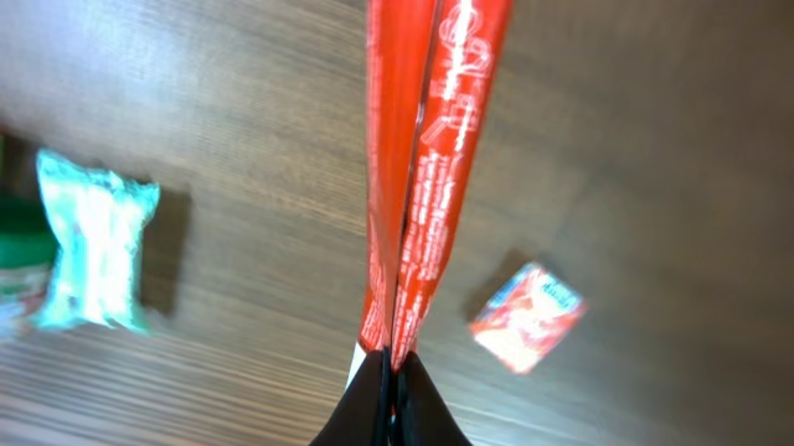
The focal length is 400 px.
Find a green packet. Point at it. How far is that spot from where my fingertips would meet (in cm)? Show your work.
Where the fingertips would meet: pixel (392, 369), depth ≈ 9.5 cm
Green packet: pixel (101, 206), depth ≈ 26.2 cm
Forward = object depth - fingertip depth = 26.2 - 9.5 = 16.7 cm
Right of the fingertips ≈ -19.2 cm
Down from the fingertips ≈ -4.5 cm
Total distance = √(forward² + right² + down²) = √(16.7² + (-19.2)² + (-4.5)²) = 25.8 cm
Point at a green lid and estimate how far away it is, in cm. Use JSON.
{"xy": [29, 245], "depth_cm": 25.7}
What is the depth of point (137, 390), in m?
0.329
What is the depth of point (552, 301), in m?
0.311
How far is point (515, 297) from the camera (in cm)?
31.7
